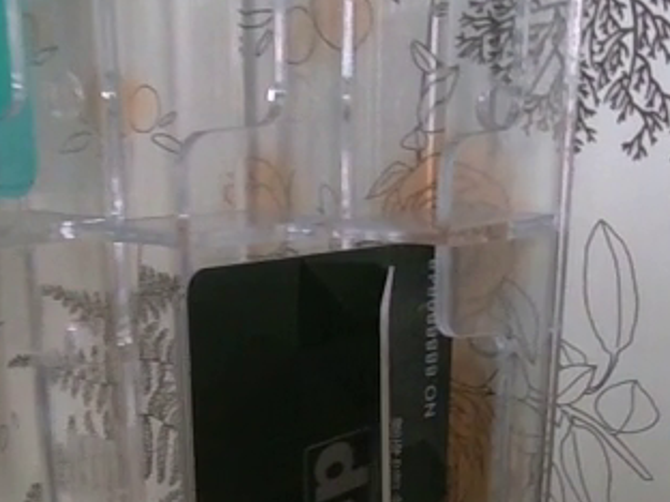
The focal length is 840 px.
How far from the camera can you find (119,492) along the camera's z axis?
199 mm

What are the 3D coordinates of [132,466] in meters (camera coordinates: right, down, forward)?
(-0.048, 0.051, 0.196)

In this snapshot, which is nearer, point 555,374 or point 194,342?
point 194,342

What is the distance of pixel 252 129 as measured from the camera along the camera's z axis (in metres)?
0.17

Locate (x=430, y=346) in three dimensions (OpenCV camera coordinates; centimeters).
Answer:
(1.6, 1.6, 13.6)

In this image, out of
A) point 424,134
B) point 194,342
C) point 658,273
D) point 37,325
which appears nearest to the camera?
point 194,342

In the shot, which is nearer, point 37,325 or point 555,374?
point 555,374

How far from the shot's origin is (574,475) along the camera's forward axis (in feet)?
0.44

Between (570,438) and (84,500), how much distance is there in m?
0.13

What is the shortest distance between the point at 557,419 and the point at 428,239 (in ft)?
0.12

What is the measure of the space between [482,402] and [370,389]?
0.084 feet

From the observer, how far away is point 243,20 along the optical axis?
0.16 m

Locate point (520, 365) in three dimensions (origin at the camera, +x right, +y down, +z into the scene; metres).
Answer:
(0.031, 0.019, 0.138)

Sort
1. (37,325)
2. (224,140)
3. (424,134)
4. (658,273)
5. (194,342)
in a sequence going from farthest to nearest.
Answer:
(37,325)
(224,140)
(424,134)
(658,273)
(194,342)

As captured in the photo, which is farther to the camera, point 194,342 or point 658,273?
point 658,273

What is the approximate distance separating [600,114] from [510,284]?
3.0cm

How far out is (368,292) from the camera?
12.4 centimetres

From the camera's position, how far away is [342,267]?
11.9cm

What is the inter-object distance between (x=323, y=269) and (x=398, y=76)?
0.04 metres

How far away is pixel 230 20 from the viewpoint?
165 mm

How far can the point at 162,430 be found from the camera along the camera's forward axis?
18.8 cm

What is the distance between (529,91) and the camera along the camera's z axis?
5.23 inches
